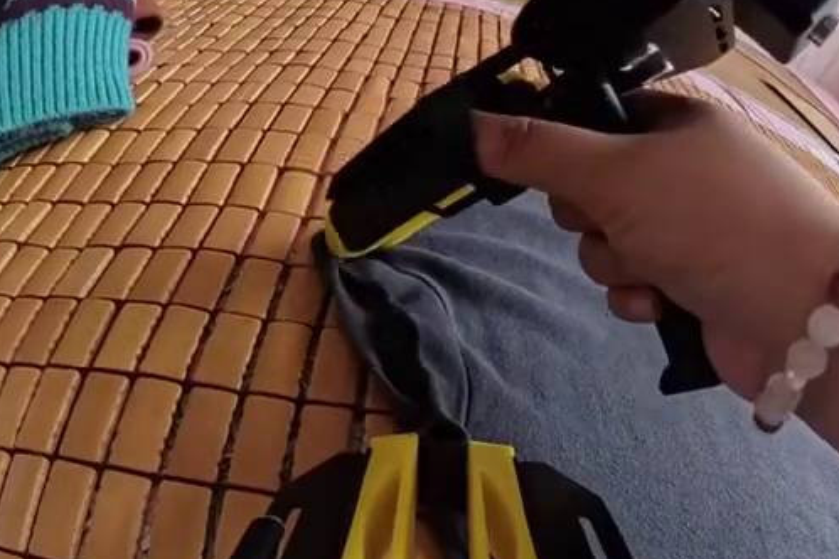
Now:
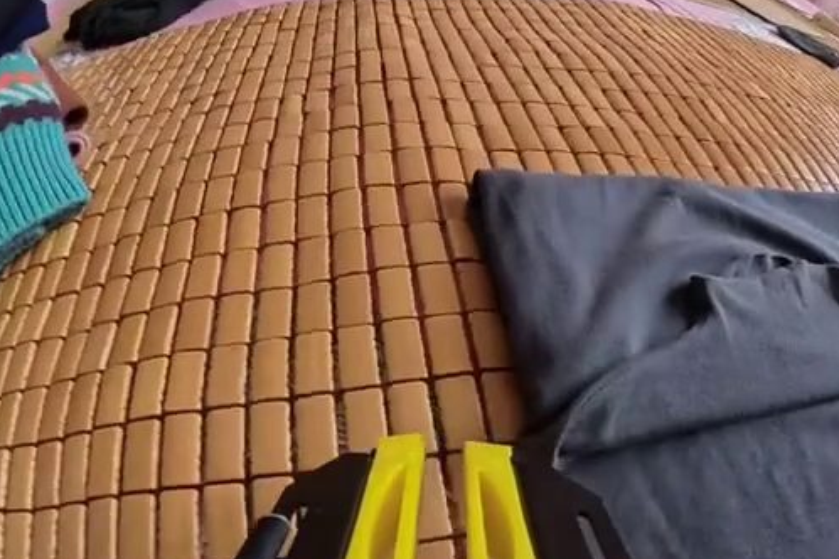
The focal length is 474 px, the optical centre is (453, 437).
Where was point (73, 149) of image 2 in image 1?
[132, 56]
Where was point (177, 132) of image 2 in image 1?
[247, 75]
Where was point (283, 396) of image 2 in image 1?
[291, 395]
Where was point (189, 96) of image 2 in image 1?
[270, 46]
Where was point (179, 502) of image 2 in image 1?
[124, 490]
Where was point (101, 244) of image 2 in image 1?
[127, 162]
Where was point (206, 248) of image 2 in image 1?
[243, 199]
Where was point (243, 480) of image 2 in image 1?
[212, 484]
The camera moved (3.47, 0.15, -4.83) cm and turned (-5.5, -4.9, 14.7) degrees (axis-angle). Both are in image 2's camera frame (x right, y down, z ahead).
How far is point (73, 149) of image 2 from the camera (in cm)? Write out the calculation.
Same point in image 1: (132, 56)
Lens distortion: too large to triangulate
Depth by eye ≈ 32.5 cm
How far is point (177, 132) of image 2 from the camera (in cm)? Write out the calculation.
Same point in image 1: (247, 75)
Lens distortion: too large to triangulate
Depth by eye ≈ 35.7 cm
